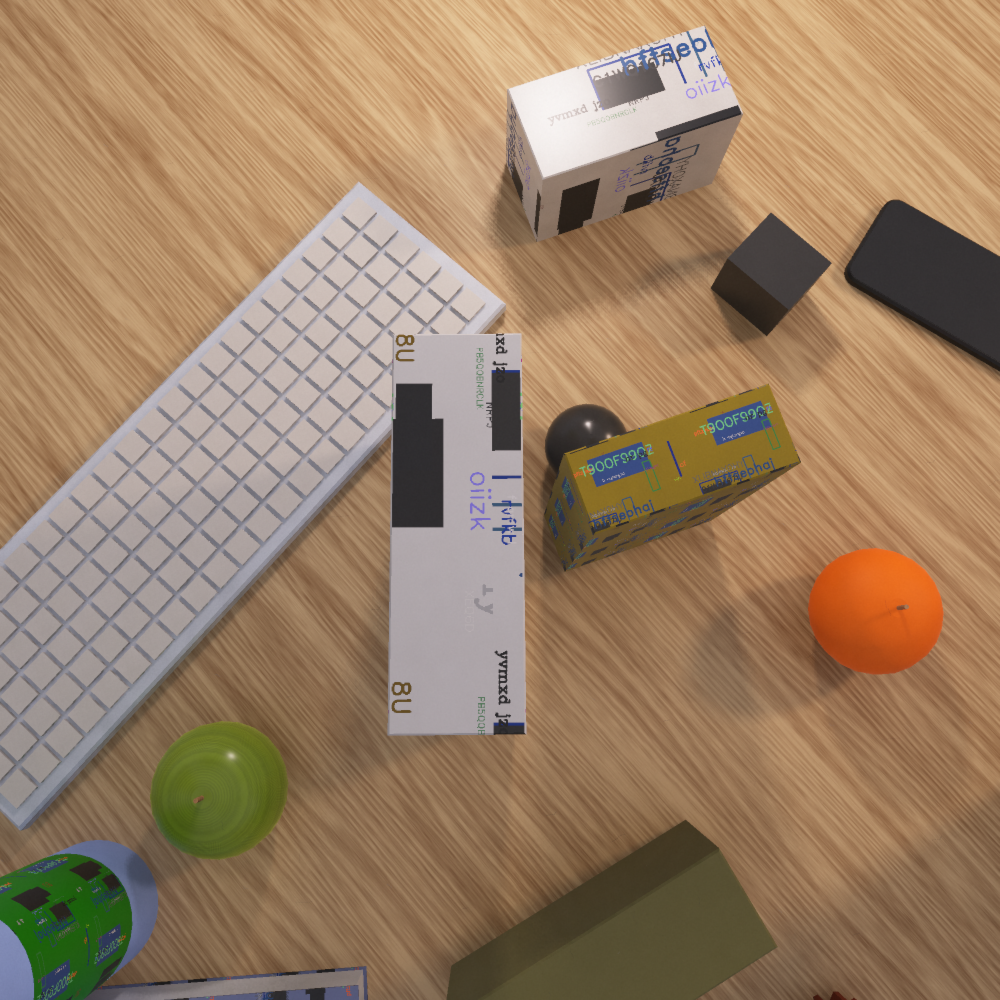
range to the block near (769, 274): 569 millimeters
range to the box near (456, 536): 393 millimeters
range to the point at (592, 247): 621 millimeters
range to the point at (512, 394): 404 millimeters
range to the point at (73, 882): 477 millimeters
